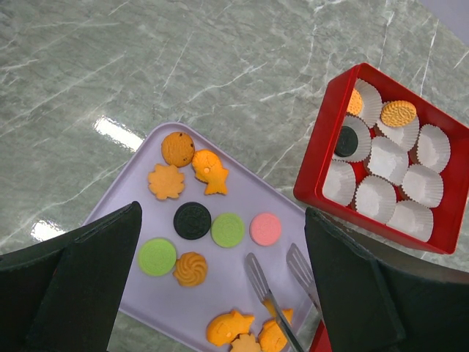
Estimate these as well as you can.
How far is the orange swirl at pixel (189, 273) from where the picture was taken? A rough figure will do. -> Its depth is about 0.34 m.
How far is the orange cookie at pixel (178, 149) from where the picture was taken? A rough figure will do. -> Its depth is about 0.35 m.
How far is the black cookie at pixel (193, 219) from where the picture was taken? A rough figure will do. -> Its depth is about 0.35 m.
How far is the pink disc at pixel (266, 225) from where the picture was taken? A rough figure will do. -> Its depth is about 0.38 m.
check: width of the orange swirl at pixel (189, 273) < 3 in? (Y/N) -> Y.
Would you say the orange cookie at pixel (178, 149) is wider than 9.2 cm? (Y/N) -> N.
